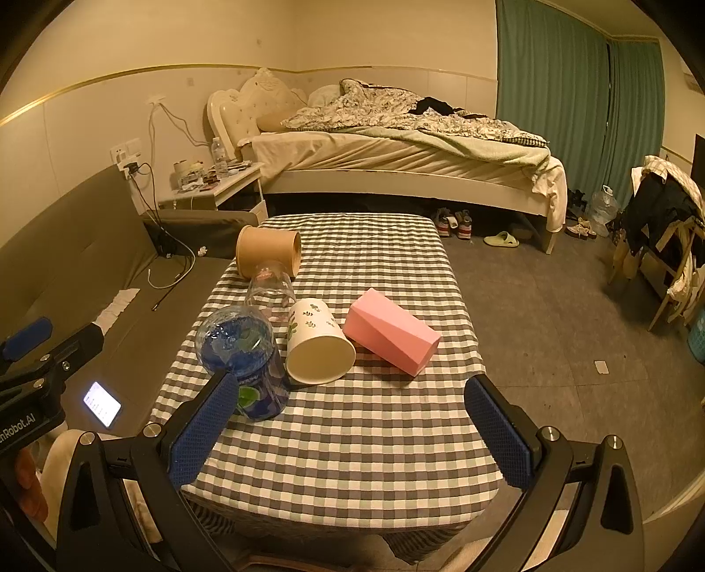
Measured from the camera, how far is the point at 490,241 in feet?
4.860

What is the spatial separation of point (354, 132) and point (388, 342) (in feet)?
4.564

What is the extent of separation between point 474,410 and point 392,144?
4.718 ft

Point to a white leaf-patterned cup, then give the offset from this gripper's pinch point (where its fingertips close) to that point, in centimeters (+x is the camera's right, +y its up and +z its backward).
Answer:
(317,348), offset (-3.4, -1.5, -13.0)

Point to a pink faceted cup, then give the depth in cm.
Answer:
(390, 332), 27.6 cm

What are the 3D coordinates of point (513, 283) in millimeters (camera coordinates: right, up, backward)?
(823, 64, -1208)

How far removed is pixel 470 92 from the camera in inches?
77.78

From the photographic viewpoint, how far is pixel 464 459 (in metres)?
0.211

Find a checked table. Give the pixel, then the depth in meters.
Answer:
(353, 440), 0.237 meters

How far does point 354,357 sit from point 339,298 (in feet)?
0.424

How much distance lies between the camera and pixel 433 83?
200.5 cm

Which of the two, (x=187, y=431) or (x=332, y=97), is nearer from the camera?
(x=187, y=431)

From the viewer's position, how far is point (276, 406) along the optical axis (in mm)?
248

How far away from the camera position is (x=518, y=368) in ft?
2.757

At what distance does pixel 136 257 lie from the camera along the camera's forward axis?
81.7 cm

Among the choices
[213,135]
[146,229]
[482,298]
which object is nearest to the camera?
[146,229]

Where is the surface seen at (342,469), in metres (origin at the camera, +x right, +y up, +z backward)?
(-0.009, -0.161, -0.214)

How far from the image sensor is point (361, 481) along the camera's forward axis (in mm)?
204

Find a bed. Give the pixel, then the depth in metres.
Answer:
[397,150], 1.265 metres

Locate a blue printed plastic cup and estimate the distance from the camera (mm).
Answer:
(247,365), 203 mm

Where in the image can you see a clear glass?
(271,288)

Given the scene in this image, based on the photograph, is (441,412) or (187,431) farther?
(441,412)

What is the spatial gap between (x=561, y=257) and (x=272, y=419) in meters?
1.902
